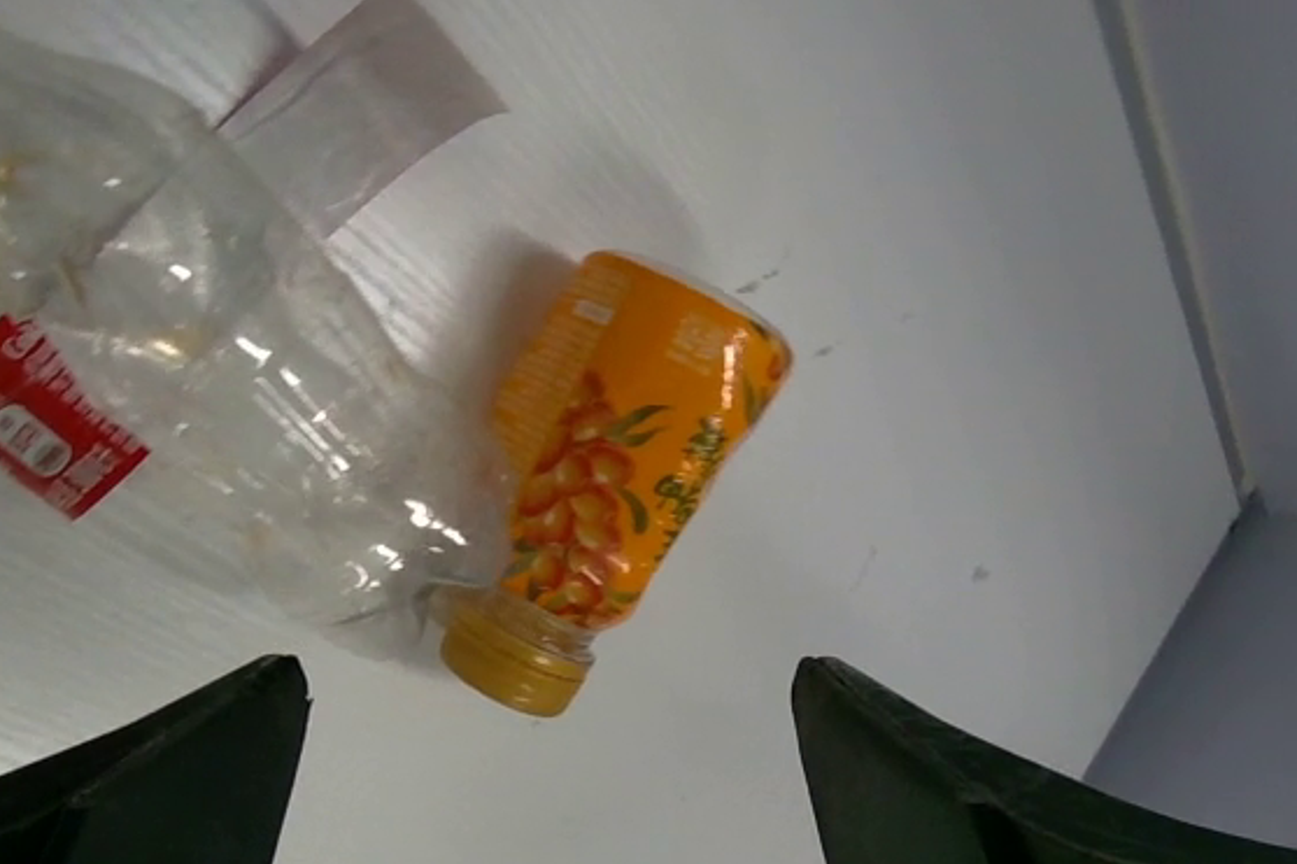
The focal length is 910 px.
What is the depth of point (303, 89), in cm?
19.6
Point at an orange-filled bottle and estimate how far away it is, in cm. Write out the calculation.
Pixel: (650, 373)
Opposite edges: (454, 668), (705, 290)
Span in pixels = sqrt((705 - 454)^2 + (668 - 290)^2) = 454 px
Actual span ≈ 11.4 cm
Distance from the camera = focal length * actual span / span in pixels = 910 * 11.4 / 454 = 22.9 cm
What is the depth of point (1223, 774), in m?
0.585
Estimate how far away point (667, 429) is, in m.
0.215
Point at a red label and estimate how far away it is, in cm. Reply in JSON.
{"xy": [12, 401], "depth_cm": 15.1}
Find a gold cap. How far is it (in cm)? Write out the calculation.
Pixel: (490, 657)
Opposite edges: (449, 634), (574, 696)
Span in pixels = sqrt((574 - 449)^2 + (696 - 634)^2) = 140 px
Actual span ≈ 3.8 cm
Distance from the camera = focal length * actual span / span in pixels = 910 * 3.8 / 140 = 24.7 cm
